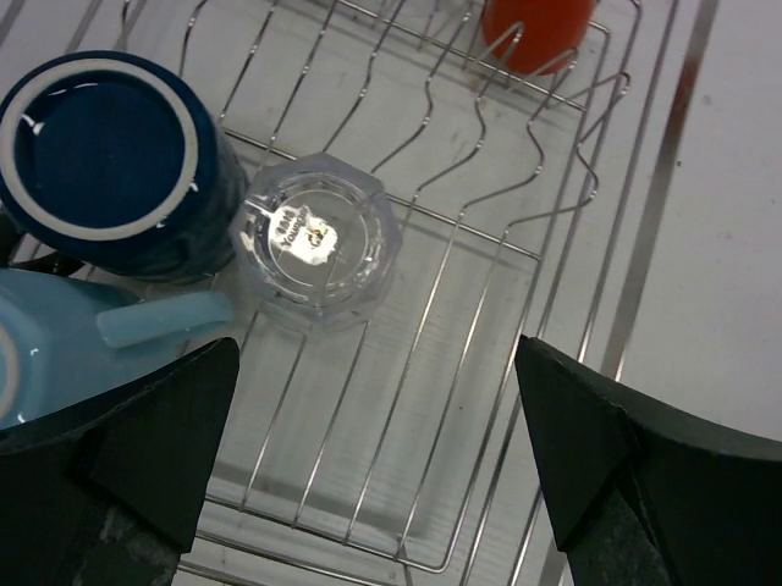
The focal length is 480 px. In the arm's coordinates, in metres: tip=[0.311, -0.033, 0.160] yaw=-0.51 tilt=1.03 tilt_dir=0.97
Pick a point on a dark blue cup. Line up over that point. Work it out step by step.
Dark blue cup: at (120, 173)
Going straight down, the gripper lands at: (344, 379)
Error right in the picture ≈ -0.093 m
Error up in the picture ≈ 0.075 m
Picture right, in the arm's axes = (cos(yaw), sin(yaw)) = (cos(-0.51), sin(-0.51)) = (0.873, -0.488)
Picture up, in the arm's axes = (-sin(yaw), cos(yaw)) = (0.488, 0.873)
Move = error right × picture right + error up × picture up = -0.093 × (0.873, -0.488) + 0.075 × (0.488, 0.873) = (-0.045, 0.111) m
New position = tip + move = (0.311, -0.033) + (-0.045, 0.111) = (0.266, 0.078) m
Length of the move = √((-0.045)² + 0.111²) = 0.120 m
Lined up to begin with (within 0.02 m)? 0.120 ≥ 0.02, so no
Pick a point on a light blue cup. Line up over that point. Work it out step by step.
Light blue cup: at (77, 338)
Going straight down, the gripper lands at: (344, 379)
Error right in the picture ≈ -0.098 m
Error up in the picture ≈ 0.013 m
Picture right, in the arm's axes = (cos(yaw), sin(yaw)) = (cos(-0.51), sin(-0.51)) = (0.873, -0.488)
Picture up, in the arm's axes = (-sin(yaw), cos(yaw)) = (0.488, 0.873)
Move = error right × picture right + error up × picture up = -0.098 × (0.873, -0.488) + 0.013 × (0.488, 0.873) = (-0.079, 0.059) m
New position = tip + move = (0.311, -0.033) + (-0.079, 0.059) = (0.232, 0.026) m
Length of the move = √((-0.079)² + 0.059²) = 0.099 m
Lined up to begin with (within 0.02 m)? 0.099 ≥ 0.02, so no
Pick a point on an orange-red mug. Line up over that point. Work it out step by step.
Orange-red mug: at (555, 23)
Going straight down, the gripper lands at: (344, 379)
Error right in the picture ≈ 0.111 m
Error up in the picture ≈ 0.199 m
Picture right, in the arm's axes = (cos(yaw), sin(yaw)) = (cos(-0.51), sin(-0.51)) = (0.873, -0.488)
Picture up, in the arm's axes = (-sin(yaw), cos(yaw)) = (0.488, 0.873)
Move = error right × picture right + error up × picture up = 0.111 × (0.873, -0.488) + 0.199 × (0.488, 0.873) = (0.194, 0.120) m
New position = tip + move = (0.311, -0.033) + (0.194, 0.120) = (0.505, 0.087) m
Length of the move = √(0.194² + 0.120²) = 0.228 m
Lined up to begin with (within 0.02 m)? 0.228 ≥ 0.02, so no
